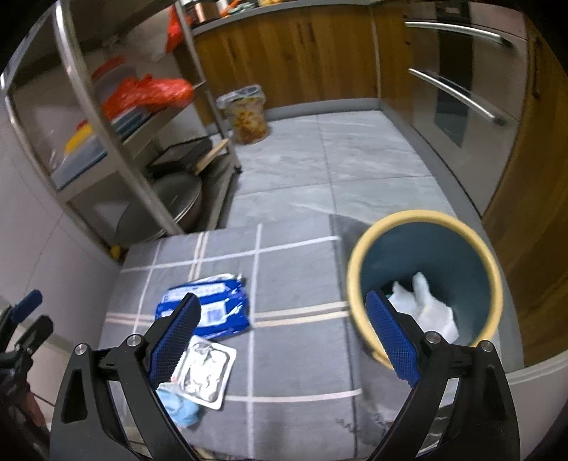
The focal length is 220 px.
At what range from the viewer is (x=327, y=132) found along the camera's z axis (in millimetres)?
1085

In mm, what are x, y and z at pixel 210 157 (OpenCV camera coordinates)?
(-262, -270, 708)

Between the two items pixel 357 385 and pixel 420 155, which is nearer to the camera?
pixel 357 385

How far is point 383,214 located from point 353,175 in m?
0.230

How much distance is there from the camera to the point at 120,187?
66.6 cm

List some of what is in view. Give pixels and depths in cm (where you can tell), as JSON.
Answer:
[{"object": "grey checked cloth-covered table", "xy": [295, 270], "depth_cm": 34.2}, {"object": "blue wet-wipe packet", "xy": [209, 305], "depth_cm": 30.7}, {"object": "light blue face mask", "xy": [181, 404], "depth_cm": 19.6}, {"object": "steel shelf rack", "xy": [107, 124]}, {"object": "silver blister pack", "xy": [204, 372], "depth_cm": 24.6}]

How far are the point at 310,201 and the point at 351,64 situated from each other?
96.2 centimetres

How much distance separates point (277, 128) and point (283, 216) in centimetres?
76.3

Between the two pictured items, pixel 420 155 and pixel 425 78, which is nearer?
pixel 425 78

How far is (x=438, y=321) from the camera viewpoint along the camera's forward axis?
0.963ft

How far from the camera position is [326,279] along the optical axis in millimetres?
318

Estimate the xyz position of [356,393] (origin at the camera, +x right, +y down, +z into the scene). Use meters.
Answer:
(0.089, 0.198, 0.208)

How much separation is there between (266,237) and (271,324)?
16.0 centimetres

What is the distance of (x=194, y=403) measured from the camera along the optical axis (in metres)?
0.206

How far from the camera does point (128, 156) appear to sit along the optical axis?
1.033ft

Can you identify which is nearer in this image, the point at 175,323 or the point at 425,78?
the point at 175,323

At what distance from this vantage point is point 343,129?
107.7 centimetres

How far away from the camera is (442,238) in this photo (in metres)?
0.314
